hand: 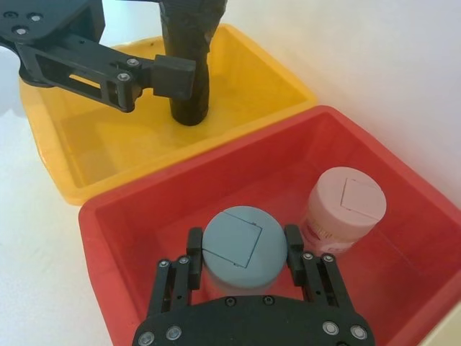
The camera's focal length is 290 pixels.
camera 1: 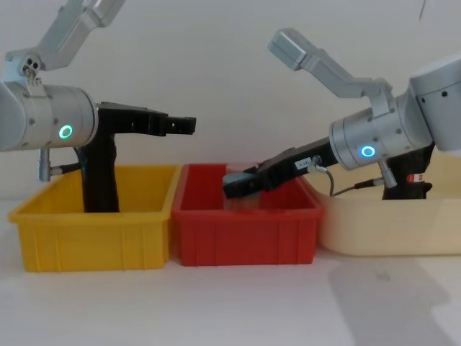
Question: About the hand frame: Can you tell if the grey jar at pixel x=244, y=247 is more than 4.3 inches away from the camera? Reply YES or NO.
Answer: YES.

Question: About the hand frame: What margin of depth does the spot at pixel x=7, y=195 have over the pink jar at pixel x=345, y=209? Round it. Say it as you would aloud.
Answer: Three inches.

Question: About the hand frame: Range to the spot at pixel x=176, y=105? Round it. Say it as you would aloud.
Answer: Thirteen inches.

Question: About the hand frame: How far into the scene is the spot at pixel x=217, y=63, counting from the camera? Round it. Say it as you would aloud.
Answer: Fifteen inches.

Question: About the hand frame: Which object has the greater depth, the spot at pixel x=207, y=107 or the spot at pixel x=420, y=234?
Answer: The spot at pixel x=207, y=107.

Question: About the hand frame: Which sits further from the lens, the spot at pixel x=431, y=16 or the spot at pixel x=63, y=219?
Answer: The spot at pixel x=63, y=219.

